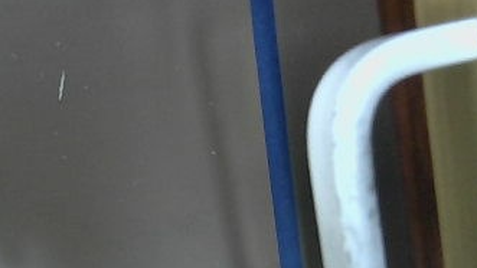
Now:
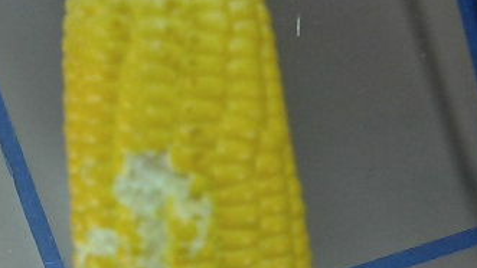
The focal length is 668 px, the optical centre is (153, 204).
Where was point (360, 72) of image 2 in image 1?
[136, 162]
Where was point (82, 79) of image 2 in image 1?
moved
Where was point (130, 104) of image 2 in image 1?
moved
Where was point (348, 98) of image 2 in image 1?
[116, 192]
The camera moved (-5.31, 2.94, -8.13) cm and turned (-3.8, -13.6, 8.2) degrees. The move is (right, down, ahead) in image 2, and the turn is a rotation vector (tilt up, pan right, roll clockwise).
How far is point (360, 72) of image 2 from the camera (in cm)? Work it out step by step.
Match in image 1: (136, 162)
Lens distortion: small
With the camera's turn undone = (136, 162) rotated by (3.8, 13.6, -8.2) degrees = (287, 107)
Disparity in x = 287 - 360 = -73 px
Pixels from centre = 287 - 153 = 134 px
Depth = (focal length × move right - pixels from centre × move ahead) / disparity = (668 × (-5.31) - 134 × (-8.13)) / (-73) = (-3547.08 - (-1089.42)) / (-73) = -2457.66 / (-73) = 33.7 cm
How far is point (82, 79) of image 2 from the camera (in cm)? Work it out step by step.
Match in image 1: it moved, so can't triangulate
Depth ≈ 12.5 cm
